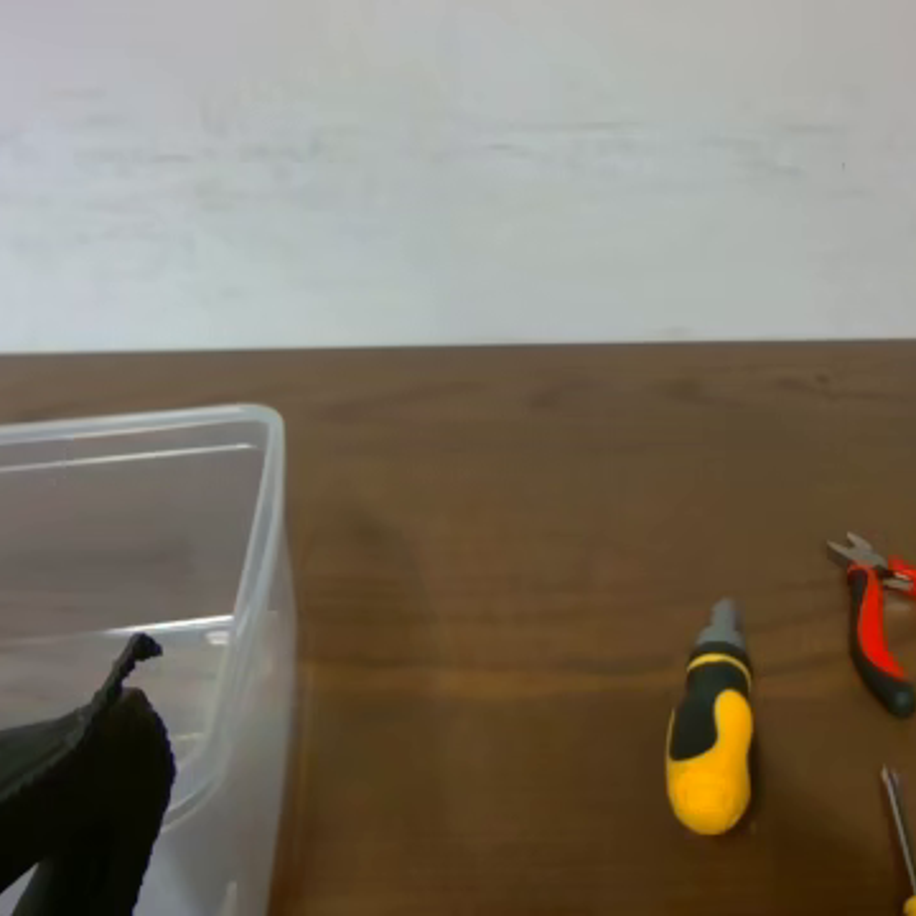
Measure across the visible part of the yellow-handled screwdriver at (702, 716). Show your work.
Actual size ≈ 2.6 cm
Edge pixels: (673, 716), (751, 716)
Size in the image = 751 - 673 = 78 px
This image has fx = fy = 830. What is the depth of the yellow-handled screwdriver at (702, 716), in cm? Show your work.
Depth = focal length · actual size / size in the image = 830 · 2.6 / 78 = 27.7 cm
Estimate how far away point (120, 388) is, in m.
0.56
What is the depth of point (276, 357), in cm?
59.9
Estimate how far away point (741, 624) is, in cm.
35.6
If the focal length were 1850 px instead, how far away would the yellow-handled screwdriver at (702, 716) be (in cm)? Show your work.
Depth = focal length · actual size / size in the image = 1850 · 2.6 / 78 = 61.7 cm
